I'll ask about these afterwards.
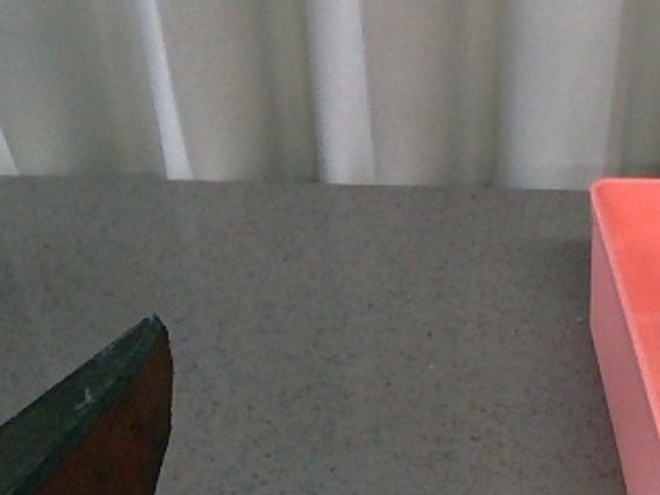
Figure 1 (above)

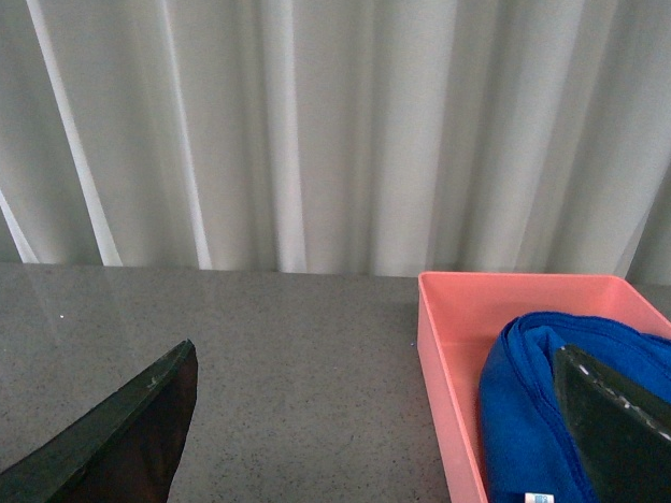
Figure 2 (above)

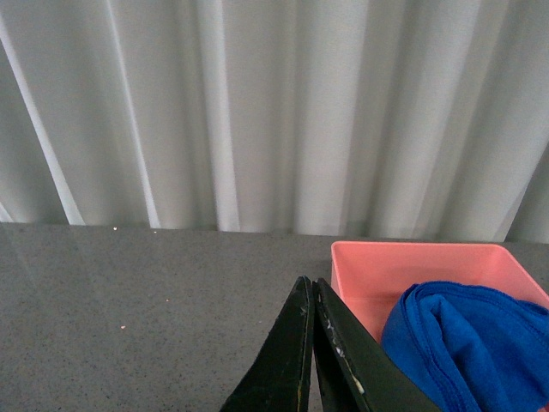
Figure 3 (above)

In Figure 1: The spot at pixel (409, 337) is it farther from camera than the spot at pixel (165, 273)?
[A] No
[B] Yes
A

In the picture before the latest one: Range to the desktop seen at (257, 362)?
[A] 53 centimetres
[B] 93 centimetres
A

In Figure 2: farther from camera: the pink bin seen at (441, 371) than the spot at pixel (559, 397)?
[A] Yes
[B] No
A

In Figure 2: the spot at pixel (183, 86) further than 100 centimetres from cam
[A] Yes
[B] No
B

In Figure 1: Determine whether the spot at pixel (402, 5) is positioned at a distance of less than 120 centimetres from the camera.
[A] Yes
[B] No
A

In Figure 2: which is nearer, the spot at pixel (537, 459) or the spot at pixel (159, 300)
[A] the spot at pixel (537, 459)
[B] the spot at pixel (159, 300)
A

